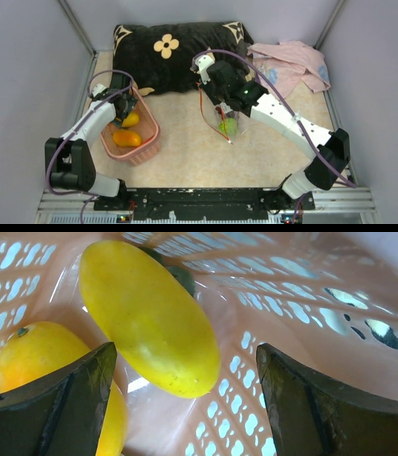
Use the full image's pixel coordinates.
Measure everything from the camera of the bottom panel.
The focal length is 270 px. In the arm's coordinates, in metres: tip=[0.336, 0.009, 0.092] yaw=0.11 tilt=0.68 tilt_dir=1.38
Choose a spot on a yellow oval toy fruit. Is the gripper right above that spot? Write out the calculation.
Yellow oval toy fruit: pixel (146, 317)
Going straight down, the gripper lands at: (185, 348)
Error right in the picture ≈ -0.020 m
Error up in the picture ≈ 0.018 m
Picture right, in the arm's axes = (cos(yaw), sin(yaw)) = (cos(0.11), sin(0.11)) = (0.994, 0.110)
Picture up, in the arm's axes = (-sin(yaw), cos(yaw)) = (-0.110, 0.994)
Move = error right × picture right + error up × picture up = -0.020 × (0.994, 0.110) + 0.018 × (-0.110, 0.994) = (-0.022, 0.016) m
New position = tip + move = (0.336, 0.009) + (-0.022, 0.016) = (0.314, 0.025) m
Distance to move = √((-0.022)² + 0.016²) = 0.027 m
Lined up (within 0.02 m)? 0.027 ≥ 0.02, so no
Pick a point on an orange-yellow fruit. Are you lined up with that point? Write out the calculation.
Orange-yellow fruit: pixel (35, 354)
Going straight down, the gripper lands at: (185, 348)
Error right in the picture ≈ -0.084 m
Error up in the picture ≈ -0.003 m
Picture right, in the arm's axes = (cos(yaw), sin(yaw)) = (cos(0.11), sin(0.11)) = (0.994, 0.110)
Picture up, in the arm's axes = (-sin(yaw), cos(yaw)) = (-0.110, 0.994)
Move = error right × picture right + error up × picture up = -0.084 × (0.994, 0.110) + (-0.003) × (-0.110, 0.994) = (-0.083, -0.012) m
New position = tip + move = (0.336, 0.009) + (-0.083, -0.012) = (0.253, -0.003) m
Distance to move = √((-0.083)² + (-0.012)²) = 0.084 m
Lined up (within 0.02 m)? 0.084 ≥ 0.02, so no
